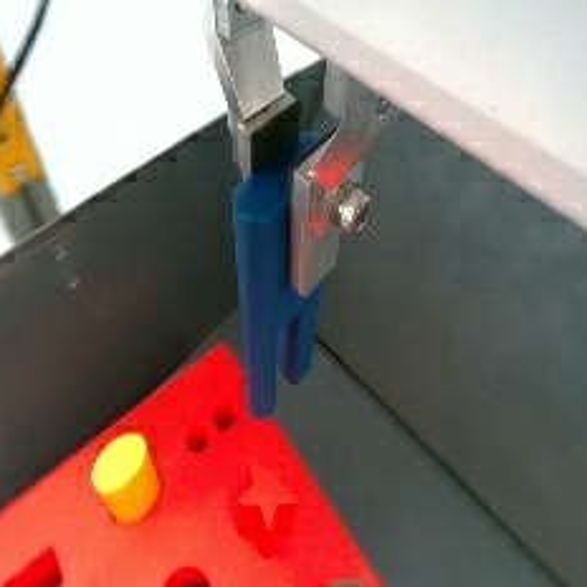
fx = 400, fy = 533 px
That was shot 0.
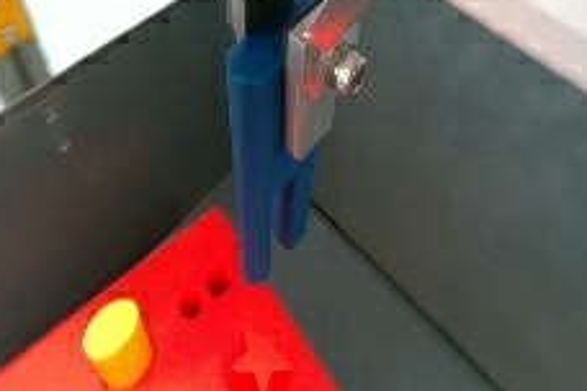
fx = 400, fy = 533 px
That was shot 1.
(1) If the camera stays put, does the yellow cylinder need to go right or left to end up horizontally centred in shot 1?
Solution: Right
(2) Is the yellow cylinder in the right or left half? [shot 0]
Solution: Left
